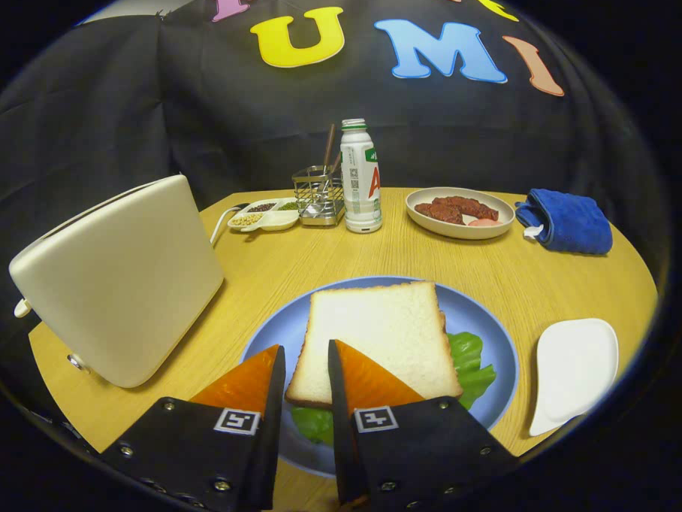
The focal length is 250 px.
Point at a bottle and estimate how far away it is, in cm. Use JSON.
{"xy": [360, 177], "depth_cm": 35.0}
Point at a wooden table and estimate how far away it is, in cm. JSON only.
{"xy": [343, 256], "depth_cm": 34.1}
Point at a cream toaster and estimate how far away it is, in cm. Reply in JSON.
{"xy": [118, 279], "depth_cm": 15.4}
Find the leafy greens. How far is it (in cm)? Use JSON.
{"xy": [469, 365], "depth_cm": 13.0}
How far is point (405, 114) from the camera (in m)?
0.521
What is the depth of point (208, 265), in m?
0.270
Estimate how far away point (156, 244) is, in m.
0.196
